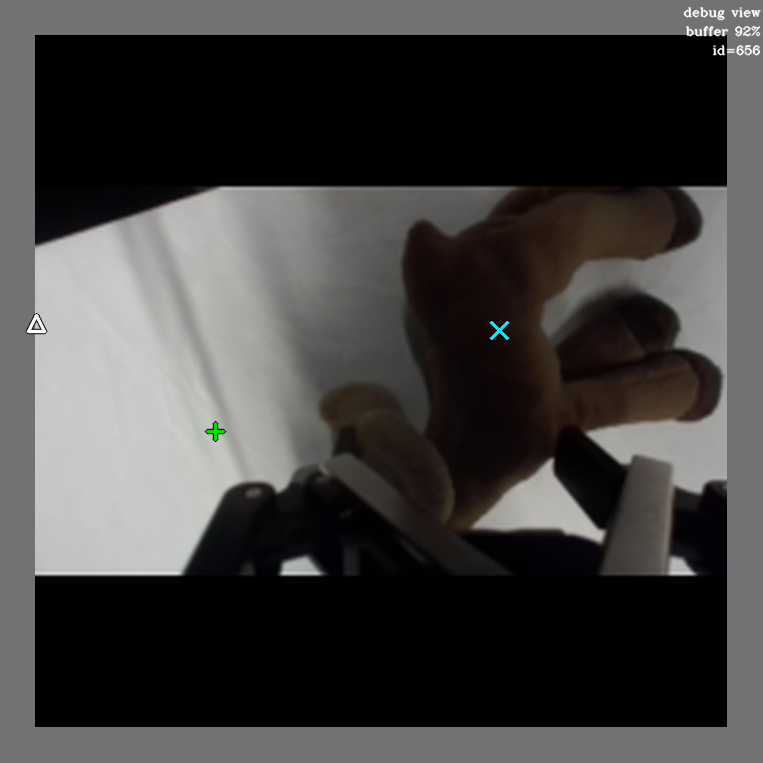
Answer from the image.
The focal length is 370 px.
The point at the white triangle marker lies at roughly 18.7 cm from the camera.
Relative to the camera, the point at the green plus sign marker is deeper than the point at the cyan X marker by 7.0 cm.
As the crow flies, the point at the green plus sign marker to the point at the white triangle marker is 10.2 cm.
